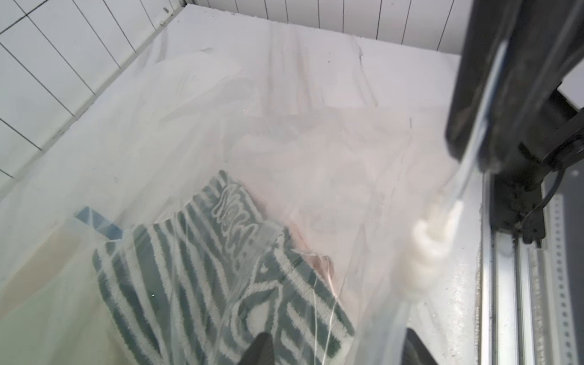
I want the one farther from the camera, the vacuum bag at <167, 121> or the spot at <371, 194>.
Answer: the vacuum bag at <167, 121>
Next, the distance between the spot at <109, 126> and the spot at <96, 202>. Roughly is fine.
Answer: ~0.14 m
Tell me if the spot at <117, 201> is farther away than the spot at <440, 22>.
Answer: nope
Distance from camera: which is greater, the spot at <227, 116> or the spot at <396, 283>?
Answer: the spot at <227, 116>
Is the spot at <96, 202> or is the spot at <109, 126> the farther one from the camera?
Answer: the spot at <109, 126>
